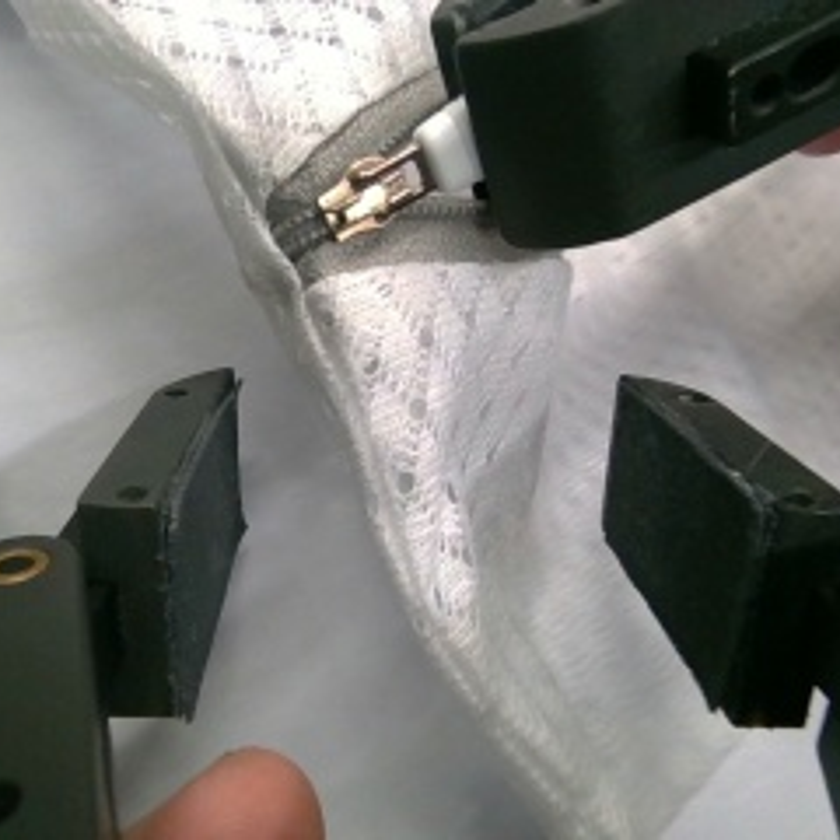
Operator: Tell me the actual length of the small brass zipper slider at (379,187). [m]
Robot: 0.013 metres
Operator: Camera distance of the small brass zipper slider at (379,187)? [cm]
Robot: 8.3 centimetres
